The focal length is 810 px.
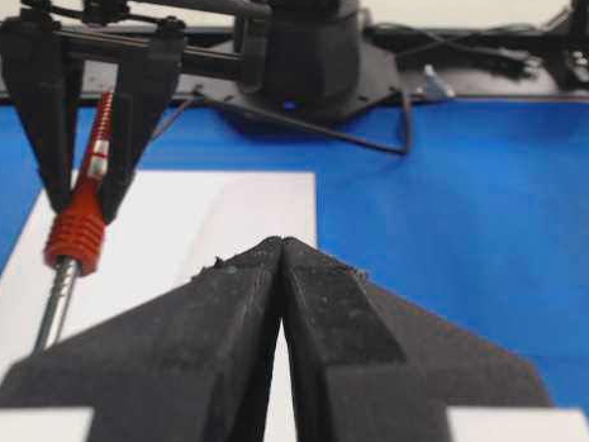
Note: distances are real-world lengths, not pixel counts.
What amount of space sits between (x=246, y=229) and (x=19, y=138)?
23.8 cm

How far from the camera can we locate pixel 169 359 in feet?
0.213

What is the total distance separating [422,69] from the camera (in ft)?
2.650

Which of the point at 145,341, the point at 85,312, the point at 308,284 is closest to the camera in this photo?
the point at 145,341

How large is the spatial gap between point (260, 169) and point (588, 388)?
302 mm

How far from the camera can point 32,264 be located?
54.8cm

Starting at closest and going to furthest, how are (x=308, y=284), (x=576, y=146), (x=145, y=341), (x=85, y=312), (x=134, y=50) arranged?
1. (x=145, y=341)
2. (x=308, y=284)
3. (x=134, y=50)
4. (x=85, y=312)
5. (x=576, y=146)

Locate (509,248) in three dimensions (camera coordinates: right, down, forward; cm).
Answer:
(15.5, 2.0, 58.4)

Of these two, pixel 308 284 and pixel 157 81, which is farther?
pixel 157 81

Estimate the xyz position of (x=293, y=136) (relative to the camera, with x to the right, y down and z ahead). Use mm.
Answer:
(-1, -73, 698)

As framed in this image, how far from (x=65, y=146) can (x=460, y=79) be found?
1.723 feet

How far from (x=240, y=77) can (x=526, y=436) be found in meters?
0.340

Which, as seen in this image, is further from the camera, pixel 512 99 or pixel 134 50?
pixel 512 99

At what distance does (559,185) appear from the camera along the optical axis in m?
0.652

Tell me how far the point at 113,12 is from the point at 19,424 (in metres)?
0.322

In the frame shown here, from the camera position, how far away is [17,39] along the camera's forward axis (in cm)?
32.9

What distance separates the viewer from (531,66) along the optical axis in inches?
31.65

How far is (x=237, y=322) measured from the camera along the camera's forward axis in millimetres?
76

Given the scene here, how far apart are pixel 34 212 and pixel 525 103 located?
1.427ft

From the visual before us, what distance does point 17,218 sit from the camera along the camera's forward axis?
1.946 feet

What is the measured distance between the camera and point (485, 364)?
0.209 ft

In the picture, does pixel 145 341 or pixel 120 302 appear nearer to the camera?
pixel 145 341

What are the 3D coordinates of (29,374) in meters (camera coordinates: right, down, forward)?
(-0.020, 0.012, 0.060)
